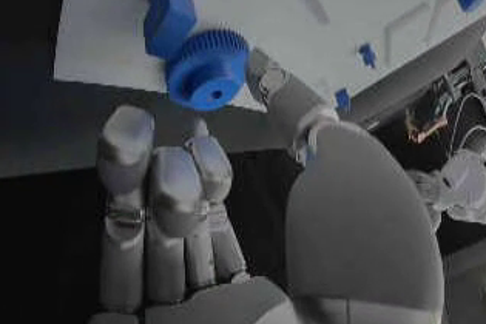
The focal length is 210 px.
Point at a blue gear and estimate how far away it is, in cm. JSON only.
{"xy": [209, 68], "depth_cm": 11.7}
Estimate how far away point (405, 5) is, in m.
0.133
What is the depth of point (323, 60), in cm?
19.1
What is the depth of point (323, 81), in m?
0.237
